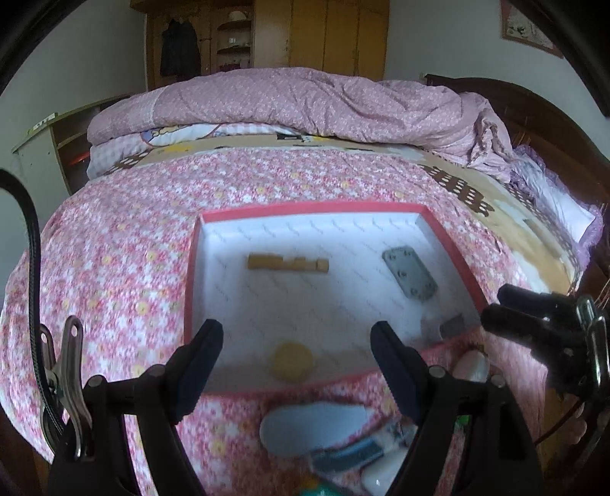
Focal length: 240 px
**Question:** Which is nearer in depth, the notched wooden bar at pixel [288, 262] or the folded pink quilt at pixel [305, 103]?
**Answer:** the notched wooden bar

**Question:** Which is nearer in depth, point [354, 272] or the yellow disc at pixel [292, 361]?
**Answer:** the yellow disc at pixel [292, 361]

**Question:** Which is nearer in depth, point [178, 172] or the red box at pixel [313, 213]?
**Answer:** the red box at pixel [313, 213]

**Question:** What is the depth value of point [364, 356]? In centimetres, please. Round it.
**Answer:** around 18 centimetres

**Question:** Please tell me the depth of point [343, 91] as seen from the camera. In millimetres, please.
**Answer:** around 655 millimetres

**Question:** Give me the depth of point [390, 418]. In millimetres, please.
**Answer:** around 144 millimetres

